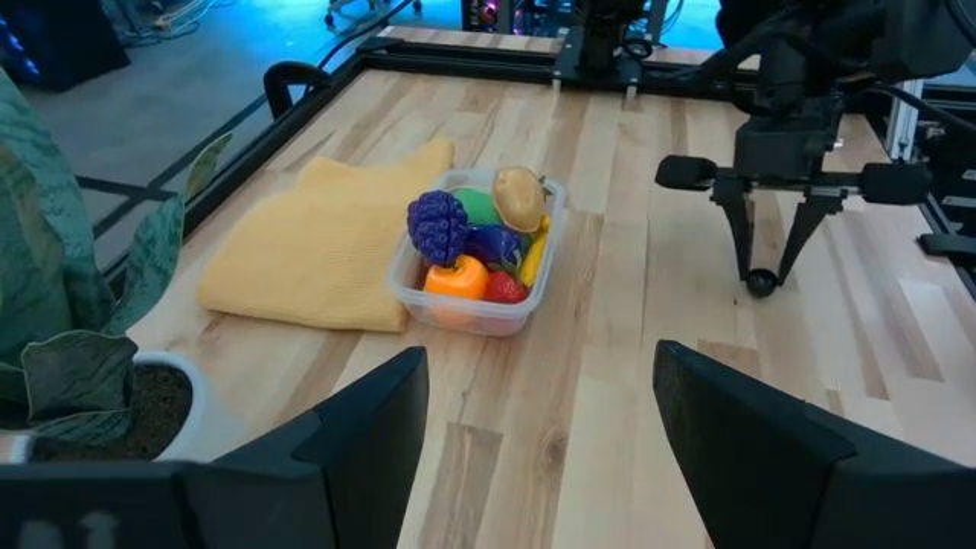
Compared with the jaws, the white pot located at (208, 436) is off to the left.
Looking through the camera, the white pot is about 28 cm away.
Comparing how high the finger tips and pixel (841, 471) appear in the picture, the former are higher.
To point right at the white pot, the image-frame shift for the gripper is down.
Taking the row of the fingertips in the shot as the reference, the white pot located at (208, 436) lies below it.
